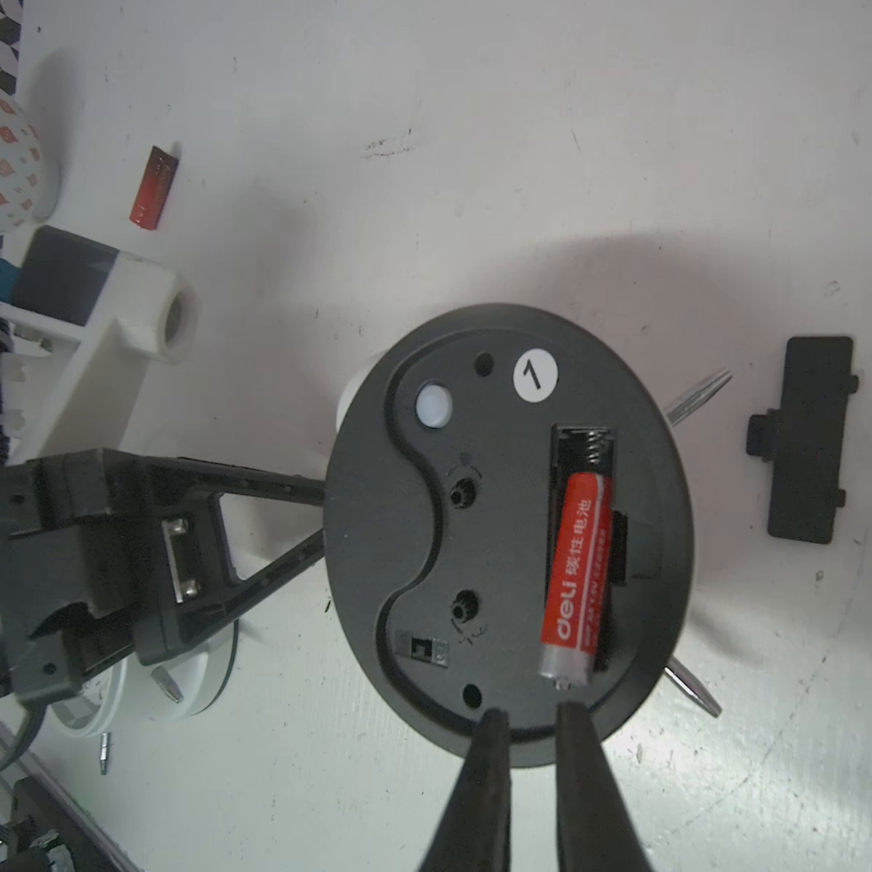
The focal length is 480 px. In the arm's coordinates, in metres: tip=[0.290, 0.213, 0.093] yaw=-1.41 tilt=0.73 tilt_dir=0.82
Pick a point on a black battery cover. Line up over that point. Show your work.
Black battery cover: at (809, 438)
Spot straight below the gripper: (546, 692)
Error right in the picture ≈ 0.058 m
Error up in the picture ≈ 0.060 m
Picture right, in the arm's axes = (cos(yaw), sin(yaw)) = (cos(-1.41), sin(-1.41)) = (0.160, -0.987)
Picture up, in the arm's axes = (-sin(yaw), cos(yaw)) = (0.987, 0.160)
Move = error right × picture right + error up × picture up = 0.058 × (0.160, -0.987) + 0.060 × (0.987, 0.160) = (0.068, -0.048) m
New position = tip + move = (0.290, 0.213) + (0.068, -0.048) = (0.358, 0.165) m
Length of the move = √(0.068² + (-0.048)²) = 0.083 m
Lined up before the move (within 0.02 m)? 0.083 ≥ 0.02, so no
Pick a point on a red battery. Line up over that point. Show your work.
Red battery: at (575, 575)
Spot straight below the gripper: (546, 692)
Error right in the picture ≈ 0.007 m
Error up in the picture ≈ 0.025 m
Picture right, in the arm's axes = (cos(yaw), sin(yaw)) = (cos(-1.41), sin(-1.41)) = (0.160, -0.987)
Picture up, in the arm's axes = (-sin(yaw), cos(yaw)) = (0.987, 0.160)
Move = error right × picture right + error up × picture up = 0.007 × (0.160, -0.987) + 0.025 × (0.987, 0.160) = (0.026, -0.003) m
New position = tip + move = (0.290, 0.213) + (0.026, -0.003) = (0.316, 0.210) m
Length of the move = √(0.026² + (-0.003)²) = 0.026 m
Lined up before the move (within 0.02 m)? 0.026 ≥ 0.02, so no
